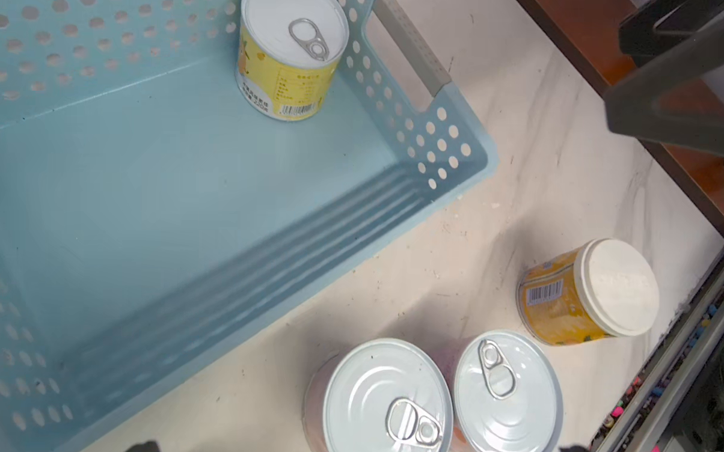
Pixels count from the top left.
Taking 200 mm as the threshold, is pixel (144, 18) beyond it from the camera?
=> yes
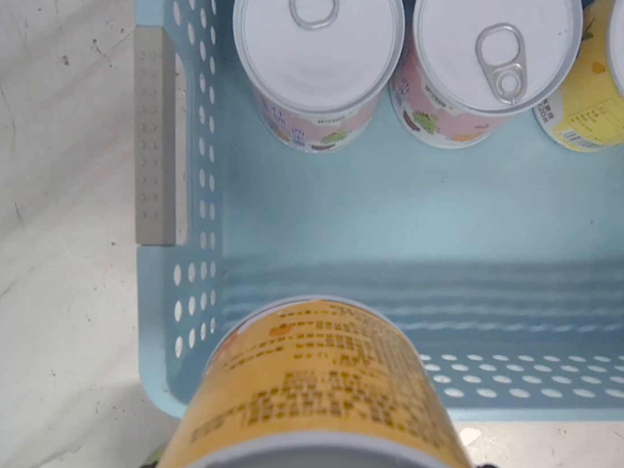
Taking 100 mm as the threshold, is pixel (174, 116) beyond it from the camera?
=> yes
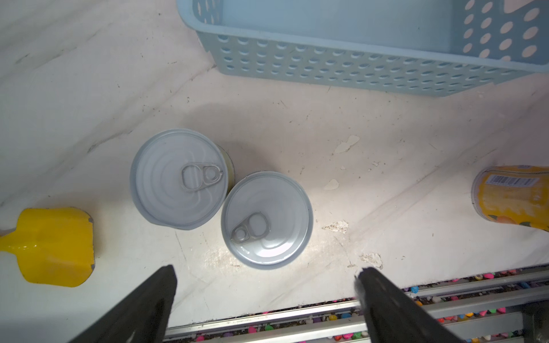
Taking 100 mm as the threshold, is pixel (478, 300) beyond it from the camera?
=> yes
